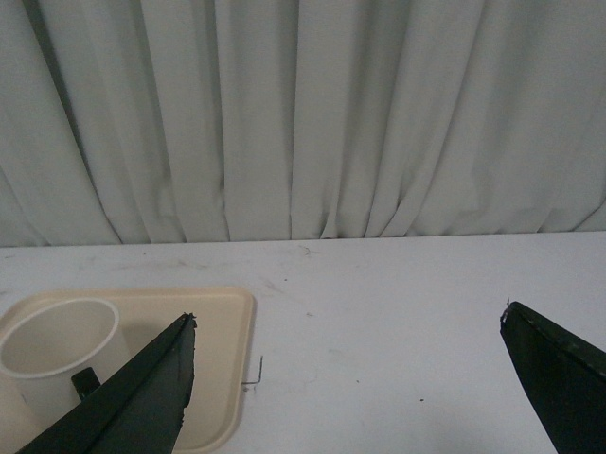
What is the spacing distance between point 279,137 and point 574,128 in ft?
1.304

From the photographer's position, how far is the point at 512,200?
57.6cm

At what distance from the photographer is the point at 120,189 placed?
53.8 centimetres

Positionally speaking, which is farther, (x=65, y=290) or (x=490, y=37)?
(x=65, y=290)

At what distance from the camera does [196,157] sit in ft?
1.654

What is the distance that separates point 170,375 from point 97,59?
453 mm

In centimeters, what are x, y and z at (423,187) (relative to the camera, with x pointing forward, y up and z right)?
(55.0, 6.4, 17.6)

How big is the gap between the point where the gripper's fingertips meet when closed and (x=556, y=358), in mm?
51

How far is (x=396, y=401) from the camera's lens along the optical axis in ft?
1.209

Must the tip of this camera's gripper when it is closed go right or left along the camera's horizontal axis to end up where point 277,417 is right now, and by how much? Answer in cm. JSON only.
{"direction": "left", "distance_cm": 3.2}

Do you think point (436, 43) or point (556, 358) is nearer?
point (556, 358)

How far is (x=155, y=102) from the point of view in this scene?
47.2 cm

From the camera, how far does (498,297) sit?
0.500m

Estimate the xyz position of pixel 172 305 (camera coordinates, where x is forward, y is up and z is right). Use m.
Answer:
(0.484, -0.096, -0.168)

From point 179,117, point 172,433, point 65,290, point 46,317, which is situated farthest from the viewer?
point 65,290

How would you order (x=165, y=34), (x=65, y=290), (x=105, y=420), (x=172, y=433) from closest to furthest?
(x=105, y=420) < (x=172, y=433) < (x=165, y=34) < (x=65, y=290)

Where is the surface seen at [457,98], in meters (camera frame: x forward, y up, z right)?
(0.480, 0.170, 0.198)

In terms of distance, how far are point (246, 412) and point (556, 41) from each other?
0.538 meters

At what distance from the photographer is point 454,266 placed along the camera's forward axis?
559 mm

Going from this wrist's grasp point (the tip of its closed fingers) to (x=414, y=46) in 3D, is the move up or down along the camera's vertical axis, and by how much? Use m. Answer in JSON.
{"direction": "up", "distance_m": 0.233}

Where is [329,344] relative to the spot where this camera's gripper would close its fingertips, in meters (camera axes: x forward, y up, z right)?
(0.331, -0.107, 0.023)

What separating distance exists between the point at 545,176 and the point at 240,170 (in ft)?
1.459

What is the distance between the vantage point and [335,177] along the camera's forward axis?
53.2 cm

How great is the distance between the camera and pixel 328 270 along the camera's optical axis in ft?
1.808

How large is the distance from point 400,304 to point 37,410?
0.391m

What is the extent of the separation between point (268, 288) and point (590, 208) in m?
0.529

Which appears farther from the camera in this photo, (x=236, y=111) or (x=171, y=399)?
(x=236, y=111)
